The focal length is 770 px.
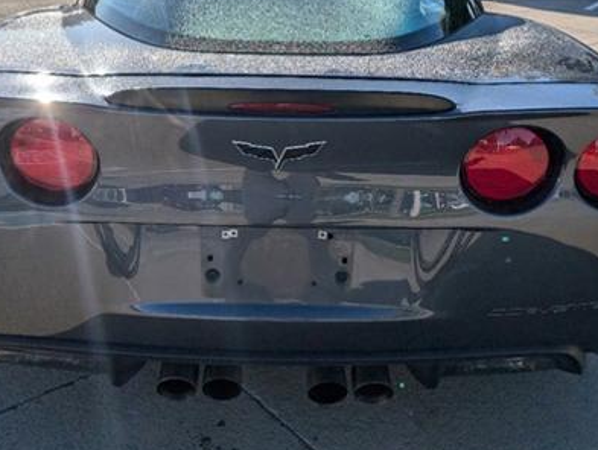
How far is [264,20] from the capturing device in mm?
2403

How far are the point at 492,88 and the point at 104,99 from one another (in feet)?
3.09

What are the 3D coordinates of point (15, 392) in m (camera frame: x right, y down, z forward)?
(-0.91, 0.54, 2.48)

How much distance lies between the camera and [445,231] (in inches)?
73.2

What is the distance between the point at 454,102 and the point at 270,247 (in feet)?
1.82

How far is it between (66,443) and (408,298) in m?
1.11

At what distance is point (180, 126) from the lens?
1730mm

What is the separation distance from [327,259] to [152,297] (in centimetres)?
44

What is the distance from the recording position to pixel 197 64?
193 cm

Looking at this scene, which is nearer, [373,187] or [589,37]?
[373,187]

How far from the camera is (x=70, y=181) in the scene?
1815mm

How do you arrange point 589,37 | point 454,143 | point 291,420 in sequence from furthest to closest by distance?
point 589,37, point 291,420, point 454,143

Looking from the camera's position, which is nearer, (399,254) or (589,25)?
(399,254)

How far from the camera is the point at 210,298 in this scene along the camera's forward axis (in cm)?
189

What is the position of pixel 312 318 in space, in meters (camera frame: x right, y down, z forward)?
(0.03, 0.23, 1.90)

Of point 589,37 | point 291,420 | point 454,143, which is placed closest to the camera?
point 454,143

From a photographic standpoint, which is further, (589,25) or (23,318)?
(589,25)

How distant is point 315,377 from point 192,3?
4.19ft

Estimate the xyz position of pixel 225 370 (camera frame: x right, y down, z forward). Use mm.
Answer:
(-196, 387, 2076)

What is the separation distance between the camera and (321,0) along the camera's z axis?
2.60m

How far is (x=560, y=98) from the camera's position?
6.21 ft

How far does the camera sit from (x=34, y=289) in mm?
1894

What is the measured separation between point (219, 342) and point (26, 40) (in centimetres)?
111
